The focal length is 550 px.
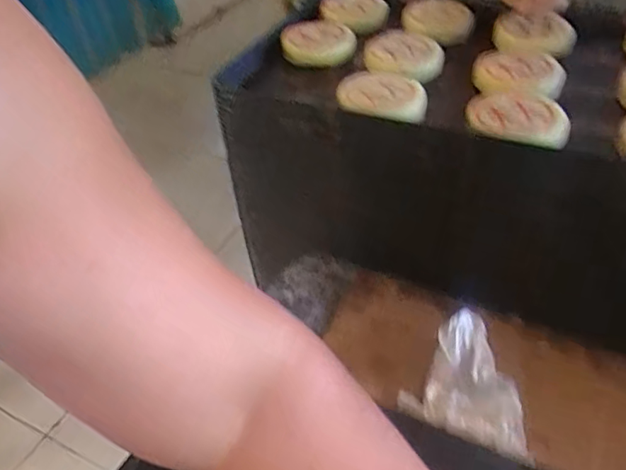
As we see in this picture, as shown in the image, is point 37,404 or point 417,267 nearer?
point 417,267

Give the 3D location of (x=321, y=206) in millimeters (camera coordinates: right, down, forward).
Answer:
(12, -37, 721)

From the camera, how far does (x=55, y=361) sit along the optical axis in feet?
0.858

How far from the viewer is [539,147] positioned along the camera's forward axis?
0.552m

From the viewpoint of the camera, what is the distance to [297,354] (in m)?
0.323

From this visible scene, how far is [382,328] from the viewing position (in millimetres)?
678

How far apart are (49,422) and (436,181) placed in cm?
121.0

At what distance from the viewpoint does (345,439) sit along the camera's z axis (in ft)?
1.114

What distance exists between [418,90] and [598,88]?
208 mm

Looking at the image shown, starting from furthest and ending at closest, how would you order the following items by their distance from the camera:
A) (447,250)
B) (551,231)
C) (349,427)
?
(447,250), (551,231), (349,427)

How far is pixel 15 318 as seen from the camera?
24.0 centimetres

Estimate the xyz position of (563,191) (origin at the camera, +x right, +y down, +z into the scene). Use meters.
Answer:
(0.264, -0.046, 0.583)

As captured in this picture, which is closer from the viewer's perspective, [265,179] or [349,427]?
[349,427]

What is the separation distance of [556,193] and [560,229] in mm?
60

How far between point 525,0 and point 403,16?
178 mm

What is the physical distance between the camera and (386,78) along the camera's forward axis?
67.7 centimetres

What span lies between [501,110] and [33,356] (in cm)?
52.7

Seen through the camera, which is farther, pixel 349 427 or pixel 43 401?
pixel 43 401

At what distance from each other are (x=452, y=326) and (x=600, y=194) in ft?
0.669

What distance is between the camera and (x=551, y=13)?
0.743 m

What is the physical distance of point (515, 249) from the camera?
674mm

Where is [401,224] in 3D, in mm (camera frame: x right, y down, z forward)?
(110, -13, 690)

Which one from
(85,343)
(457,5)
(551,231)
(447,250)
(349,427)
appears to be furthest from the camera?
(457,5)
